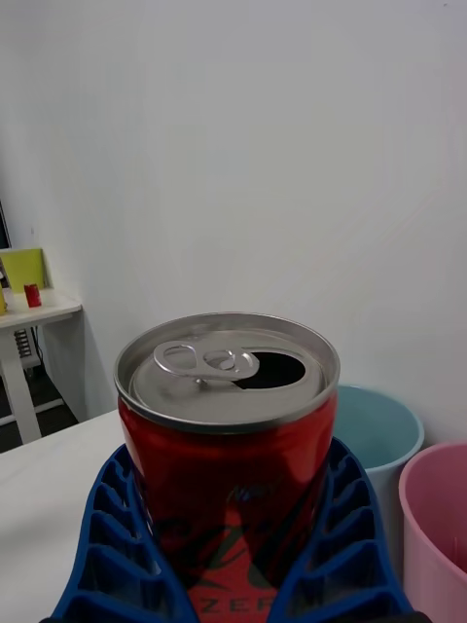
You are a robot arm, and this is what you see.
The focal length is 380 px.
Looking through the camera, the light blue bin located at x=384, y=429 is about 0.427 m away.
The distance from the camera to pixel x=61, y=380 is 2.445 m.
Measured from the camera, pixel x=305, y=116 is 0.442 m away.
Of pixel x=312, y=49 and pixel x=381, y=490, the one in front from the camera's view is pixel x=381, y=490.
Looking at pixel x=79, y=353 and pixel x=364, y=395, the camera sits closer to pixel x=364, y=395.
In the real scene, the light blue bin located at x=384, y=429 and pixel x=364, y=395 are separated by 0.043 m, point to point.
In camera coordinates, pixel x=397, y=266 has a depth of 0.392 m.
